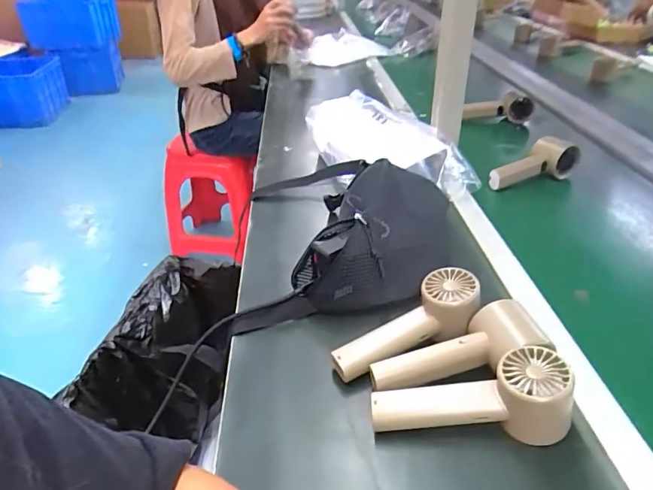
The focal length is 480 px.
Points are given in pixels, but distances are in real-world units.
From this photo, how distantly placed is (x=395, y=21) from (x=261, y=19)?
79.7 cm

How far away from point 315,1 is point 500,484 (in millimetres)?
2434

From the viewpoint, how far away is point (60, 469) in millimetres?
227

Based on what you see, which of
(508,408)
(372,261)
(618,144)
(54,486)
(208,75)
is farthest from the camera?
(208,75)

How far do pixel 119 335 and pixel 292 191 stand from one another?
341 mm

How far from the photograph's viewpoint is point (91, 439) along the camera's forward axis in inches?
10.15

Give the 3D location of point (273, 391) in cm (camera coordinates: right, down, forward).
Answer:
(-5.1, 14.0, 45.9)

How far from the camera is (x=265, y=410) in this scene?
44.1 cm

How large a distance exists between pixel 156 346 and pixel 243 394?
34.1cm

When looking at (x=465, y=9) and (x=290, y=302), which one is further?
(x=465, y=9)

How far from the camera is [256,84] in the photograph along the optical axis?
4.876 ft

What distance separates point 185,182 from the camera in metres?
1.707

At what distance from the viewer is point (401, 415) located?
1.306 ft

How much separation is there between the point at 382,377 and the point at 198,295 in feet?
1.852

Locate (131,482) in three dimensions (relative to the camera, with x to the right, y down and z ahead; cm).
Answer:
(-10.9, 13.2, 26.7)

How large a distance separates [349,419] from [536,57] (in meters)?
1.537

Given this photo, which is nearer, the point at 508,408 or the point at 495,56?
the point at 508,408

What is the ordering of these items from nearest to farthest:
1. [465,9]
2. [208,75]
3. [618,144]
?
[465,9] < [618,144] < [208,75]

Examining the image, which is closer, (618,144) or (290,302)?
(290,302)

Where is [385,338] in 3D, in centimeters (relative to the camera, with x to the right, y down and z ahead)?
(5.7, 9.1, 46.2)

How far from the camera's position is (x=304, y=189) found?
77.6cm

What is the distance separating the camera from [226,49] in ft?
4.274

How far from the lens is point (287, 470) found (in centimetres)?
39.2
